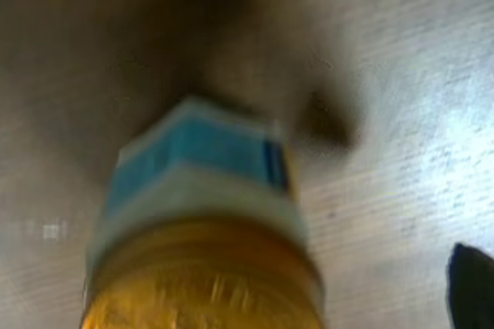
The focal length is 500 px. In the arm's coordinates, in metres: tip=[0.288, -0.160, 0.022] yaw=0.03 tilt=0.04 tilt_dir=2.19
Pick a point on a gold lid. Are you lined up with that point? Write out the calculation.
Gold lid: at (205, 290)
Going straight down, the gripper lands at: (201, 189)
Offset right in the image ≈ 0.003 m
Offset up in the image ≈ 0.018 m (measured parallel to the ground, though from here the point appears below the landing spot)
Image right, in the arm's axes = (cos(yaw), sin(yaw)) = (cos(0.03), sin(0.03)) = (1.000, 0.030)
Image up, in the arm's axes = (-sin(yaw), cos(yaw)) = (-0.030, 1.000)
Move = offset right × image right + offset up × image up = 0.003 × (1.000, 0.030) + 0.018 × (-0.030, 1.000) = (0.002, 0.018) m
Target = tip + move = (0.288, -0.160) + (0.002, 0.018) = (0.290, -0.142) m
Length of the move = √(0.002² + 0.018²) = 0.018 m
Lined up (within 0.02 m)? 0.018 < 0.02, so yes
